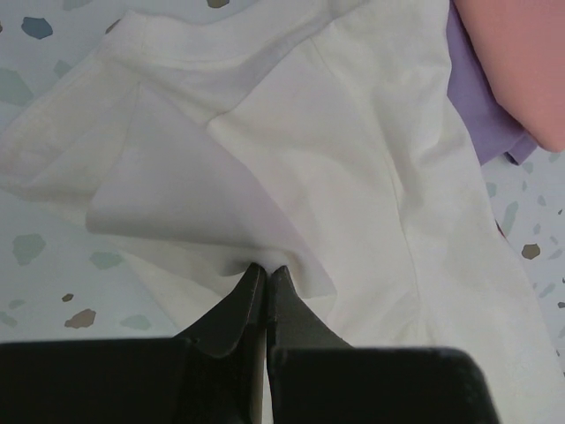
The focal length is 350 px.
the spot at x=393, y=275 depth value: 0.271 metres
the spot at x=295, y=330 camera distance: 0.079 metres
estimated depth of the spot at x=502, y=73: 0.214 metres
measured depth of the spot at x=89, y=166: 0.206 metres
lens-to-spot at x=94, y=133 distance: 0.208 metres
